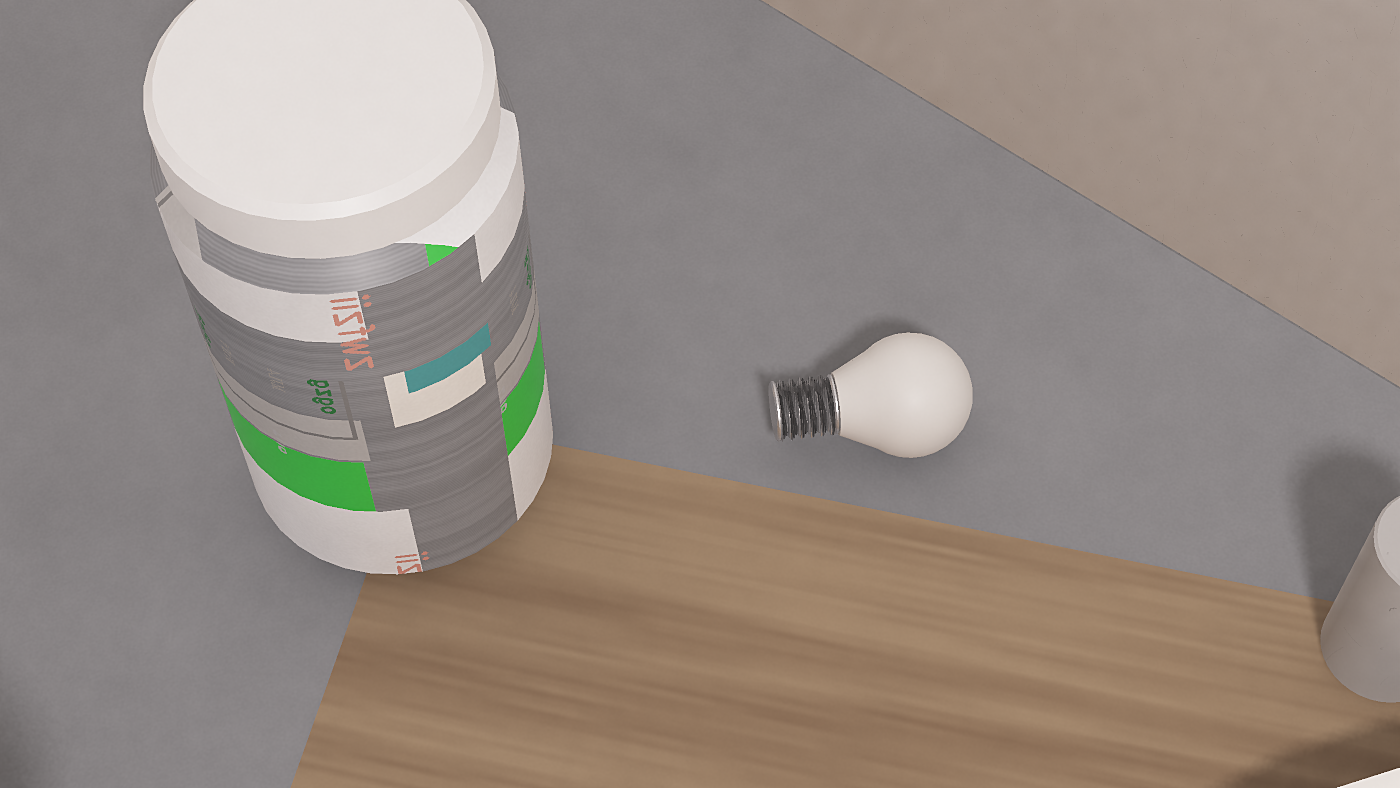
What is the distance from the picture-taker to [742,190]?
54.3cm

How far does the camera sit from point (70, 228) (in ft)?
1.765

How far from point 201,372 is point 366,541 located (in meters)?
0.075

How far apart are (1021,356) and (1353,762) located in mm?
118

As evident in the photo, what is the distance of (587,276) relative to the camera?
530 mm

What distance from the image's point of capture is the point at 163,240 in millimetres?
536

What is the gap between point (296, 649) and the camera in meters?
0.478

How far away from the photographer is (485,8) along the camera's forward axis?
575mm

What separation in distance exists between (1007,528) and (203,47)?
8.09 inches

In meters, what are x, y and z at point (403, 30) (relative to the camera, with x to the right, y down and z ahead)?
(-0.053, -0.065, 0.397)

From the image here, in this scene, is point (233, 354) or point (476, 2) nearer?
point (233, 354)

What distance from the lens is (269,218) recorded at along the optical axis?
378 millimetres

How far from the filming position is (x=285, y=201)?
0.377 metres

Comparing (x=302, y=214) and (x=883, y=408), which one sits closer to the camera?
(x=302, y=214)

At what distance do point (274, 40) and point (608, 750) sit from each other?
0.537 ft

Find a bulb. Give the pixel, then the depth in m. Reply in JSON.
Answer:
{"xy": [882, 398], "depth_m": 0.483}

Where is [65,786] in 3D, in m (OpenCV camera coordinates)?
(-0.131, 0.081, 0.461)

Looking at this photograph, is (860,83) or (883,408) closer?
(883,408)
